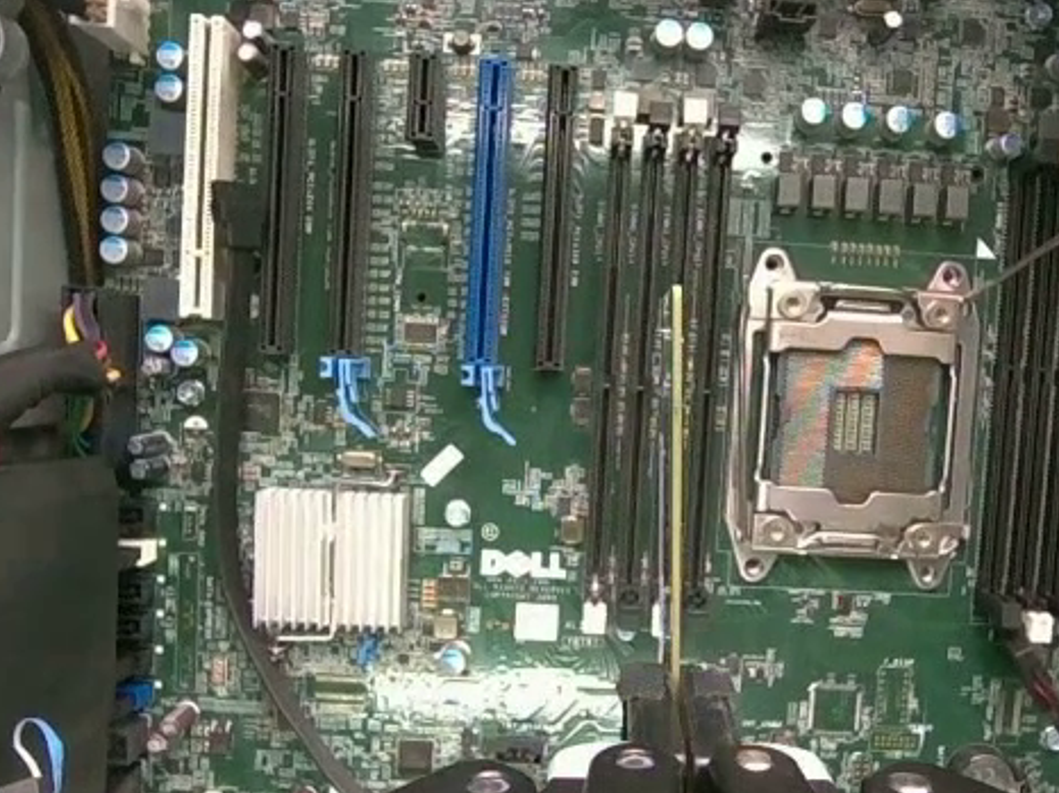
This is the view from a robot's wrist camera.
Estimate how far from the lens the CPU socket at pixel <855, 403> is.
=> 27.9 centimeters
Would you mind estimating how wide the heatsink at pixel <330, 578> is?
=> 4.5 centimeters
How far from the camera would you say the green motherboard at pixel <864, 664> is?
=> 28.7 centimeters
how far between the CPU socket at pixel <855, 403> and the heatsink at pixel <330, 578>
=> 17.0 centimeters
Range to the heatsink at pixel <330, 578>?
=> 27.0 centimeters
